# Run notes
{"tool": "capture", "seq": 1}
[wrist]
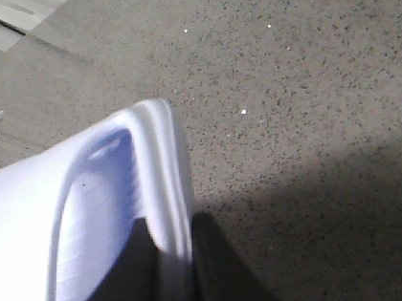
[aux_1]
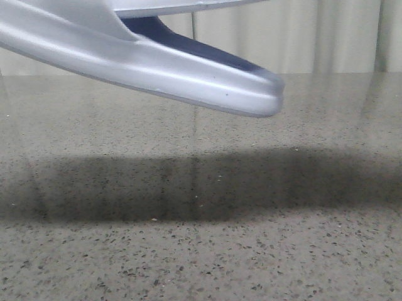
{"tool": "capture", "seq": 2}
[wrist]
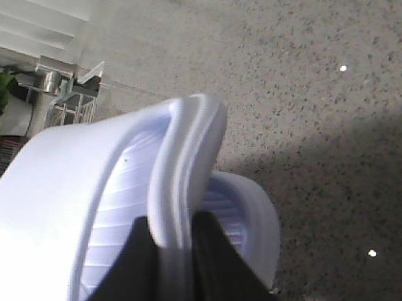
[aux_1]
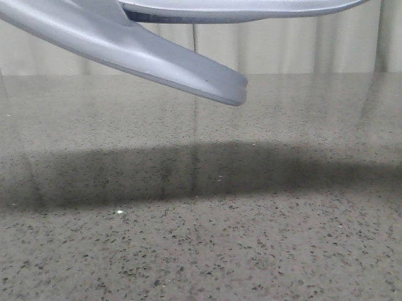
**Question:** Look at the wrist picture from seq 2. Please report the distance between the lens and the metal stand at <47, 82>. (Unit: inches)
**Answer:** about 46.0 in

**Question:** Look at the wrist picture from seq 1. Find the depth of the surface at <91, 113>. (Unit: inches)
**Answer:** about 24.8 in

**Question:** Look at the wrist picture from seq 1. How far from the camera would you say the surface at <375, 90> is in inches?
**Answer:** about 12.3 in

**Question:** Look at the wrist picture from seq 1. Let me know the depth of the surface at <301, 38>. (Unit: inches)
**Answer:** about 14.9 in

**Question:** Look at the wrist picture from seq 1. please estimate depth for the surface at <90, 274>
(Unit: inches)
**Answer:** about 6.3 in

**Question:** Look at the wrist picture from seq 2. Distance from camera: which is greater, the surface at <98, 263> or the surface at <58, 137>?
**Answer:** the surface at <58, 137>

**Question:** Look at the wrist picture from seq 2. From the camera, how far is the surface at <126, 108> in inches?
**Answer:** about 28.7 in

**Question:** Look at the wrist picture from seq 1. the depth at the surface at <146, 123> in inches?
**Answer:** about 4.8 in

